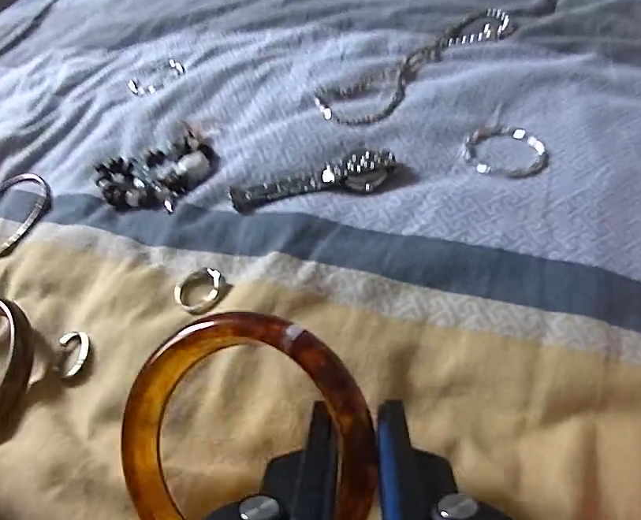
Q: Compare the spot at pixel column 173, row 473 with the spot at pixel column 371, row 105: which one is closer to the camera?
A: The spot at pixel column 173, row 473.
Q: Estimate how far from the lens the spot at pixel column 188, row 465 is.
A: 5.5 inches.
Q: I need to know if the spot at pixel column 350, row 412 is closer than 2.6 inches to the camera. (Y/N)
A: N.
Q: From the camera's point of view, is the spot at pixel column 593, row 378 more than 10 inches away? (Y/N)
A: N.
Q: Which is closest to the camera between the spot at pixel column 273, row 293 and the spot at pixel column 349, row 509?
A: The spot at pixel column 349, row 509.
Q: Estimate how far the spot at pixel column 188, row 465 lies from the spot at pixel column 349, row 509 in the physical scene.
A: 2.3 inches.
